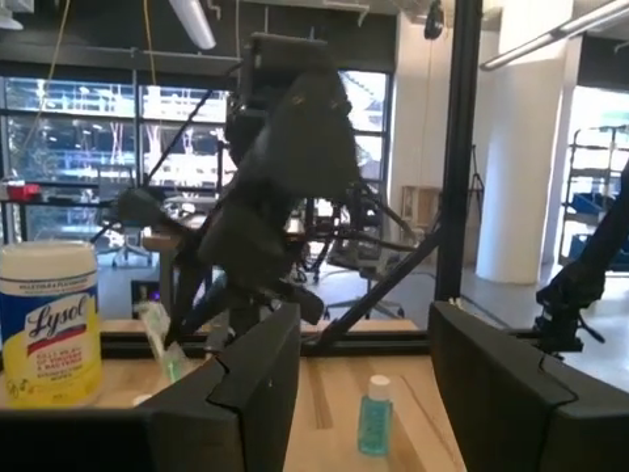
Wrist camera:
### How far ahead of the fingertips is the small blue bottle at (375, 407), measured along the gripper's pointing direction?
Roughly 28.7 centimetres.

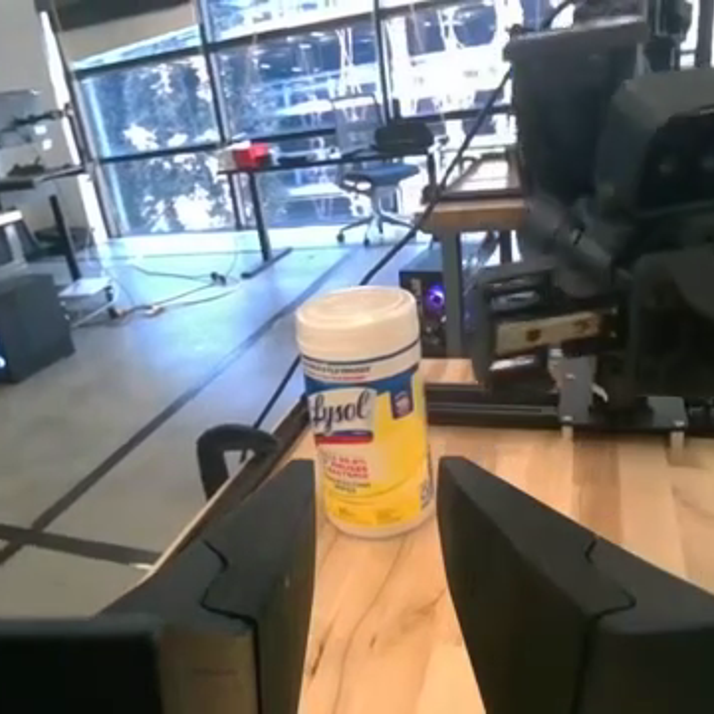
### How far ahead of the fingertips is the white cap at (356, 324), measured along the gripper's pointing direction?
Roughly 39.9 centimetres.

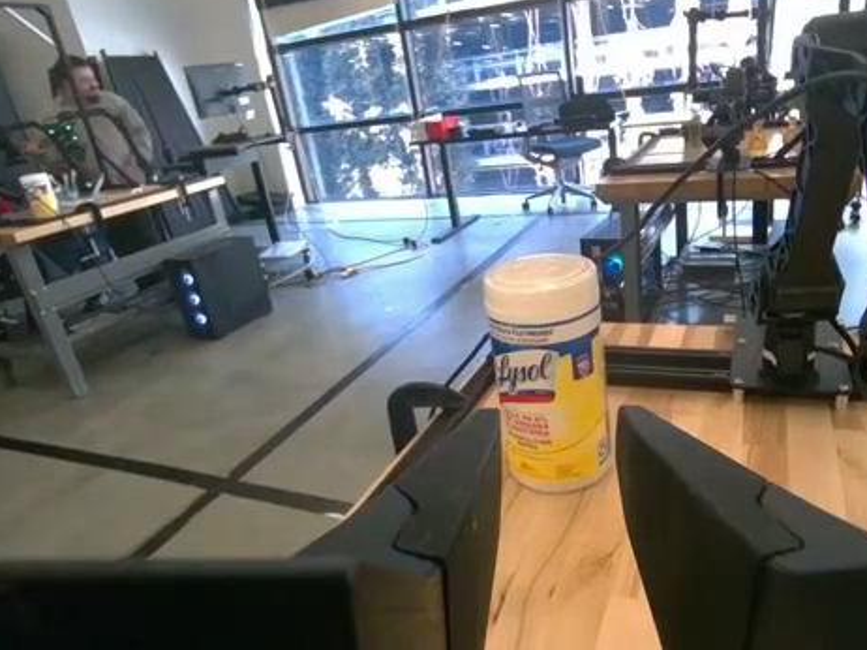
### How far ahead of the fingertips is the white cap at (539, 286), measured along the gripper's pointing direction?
Roughly 40.2 centimetres.

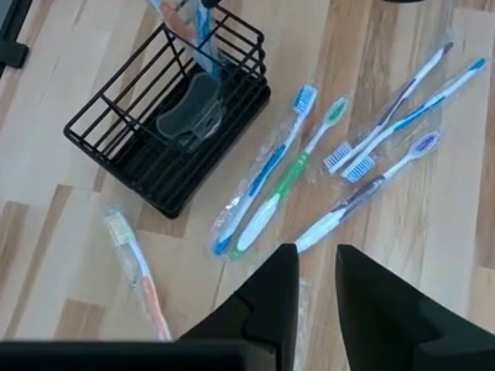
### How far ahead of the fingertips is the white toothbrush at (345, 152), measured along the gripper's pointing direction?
Roughly 27.2 centimetres.

